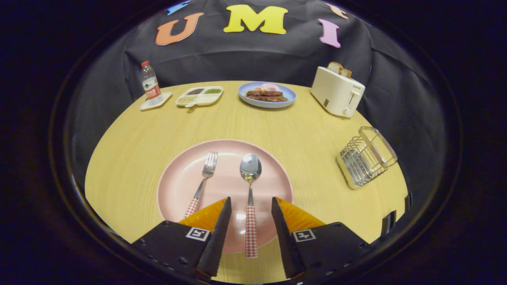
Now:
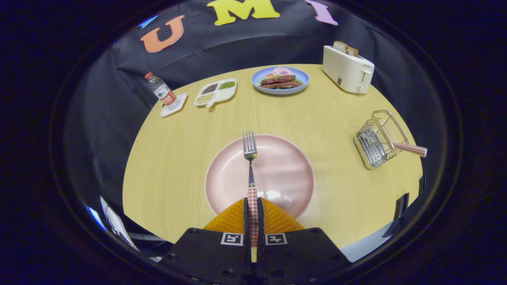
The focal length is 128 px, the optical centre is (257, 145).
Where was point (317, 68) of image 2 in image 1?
[306, 90]
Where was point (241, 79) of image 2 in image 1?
[227, 88]
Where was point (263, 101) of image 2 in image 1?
[245, 111]
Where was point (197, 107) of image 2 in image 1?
[177, 106]
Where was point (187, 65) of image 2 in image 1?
[183, 65]
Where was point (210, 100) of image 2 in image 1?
[192, 101]
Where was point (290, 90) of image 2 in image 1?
[275, 104]
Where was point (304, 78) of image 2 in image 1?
[291, 95]
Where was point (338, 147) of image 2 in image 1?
[319, 165]
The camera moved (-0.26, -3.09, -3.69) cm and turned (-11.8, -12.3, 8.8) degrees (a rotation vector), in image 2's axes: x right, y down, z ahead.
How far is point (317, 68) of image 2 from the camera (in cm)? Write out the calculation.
In image 1: (306, 90)
Lens distortion: too large to triangulate
Depth by eye ≈ 44.9 cm
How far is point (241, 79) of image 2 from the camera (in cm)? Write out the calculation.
In image 1: (227, 88)
Lens distortion: too large to triangulate
Depth by eye ≈ 46.3 cm
